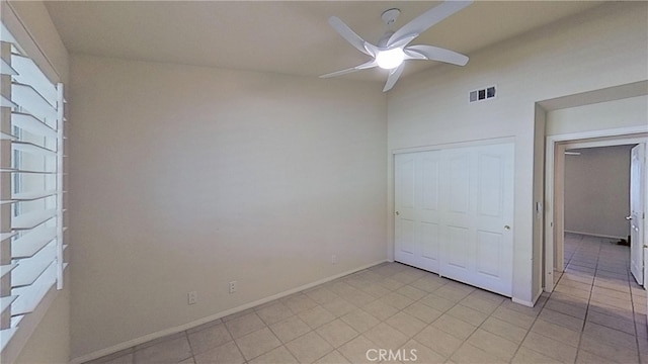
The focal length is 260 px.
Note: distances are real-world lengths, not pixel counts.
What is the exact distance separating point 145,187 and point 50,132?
1056 mm

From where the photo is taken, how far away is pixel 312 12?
206 centimetres

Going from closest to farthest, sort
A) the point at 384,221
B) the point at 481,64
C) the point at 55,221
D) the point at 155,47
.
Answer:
1. the point at 55,221
2. the point at 155,47
3. the point at 481,64
4. the point at 384,221

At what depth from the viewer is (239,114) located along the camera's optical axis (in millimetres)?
3000

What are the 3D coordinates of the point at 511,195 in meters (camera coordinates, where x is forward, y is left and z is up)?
(3.16, -2.26, -0.16)

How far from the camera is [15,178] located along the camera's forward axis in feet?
5.32

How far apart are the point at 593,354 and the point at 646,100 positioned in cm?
246

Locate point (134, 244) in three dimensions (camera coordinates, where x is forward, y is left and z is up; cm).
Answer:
(249, 180, -59)

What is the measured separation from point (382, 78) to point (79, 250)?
13.1 feet

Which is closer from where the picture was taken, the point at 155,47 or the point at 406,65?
the point at 155,47

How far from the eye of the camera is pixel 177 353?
233cm

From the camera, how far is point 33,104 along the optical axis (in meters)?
1.47

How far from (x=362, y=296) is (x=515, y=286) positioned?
181 cm

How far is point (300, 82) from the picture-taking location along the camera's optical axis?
3.44 m

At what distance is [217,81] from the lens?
287cm

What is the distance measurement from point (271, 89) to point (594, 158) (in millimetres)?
7784

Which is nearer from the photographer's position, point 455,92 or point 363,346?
point 363,346

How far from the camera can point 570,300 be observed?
3129 millimetres

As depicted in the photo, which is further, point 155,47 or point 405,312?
point 405,312

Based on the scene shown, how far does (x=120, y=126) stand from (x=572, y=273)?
20.2ft

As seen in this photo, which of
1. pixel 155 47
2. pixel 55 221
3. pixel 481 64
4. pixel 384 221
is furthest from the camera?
pixel 384 221

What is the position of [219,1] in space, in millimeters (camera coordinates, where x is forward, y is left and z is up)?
(1845, 736, 1269)

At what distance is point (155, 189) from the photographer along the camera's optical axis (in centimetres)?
258
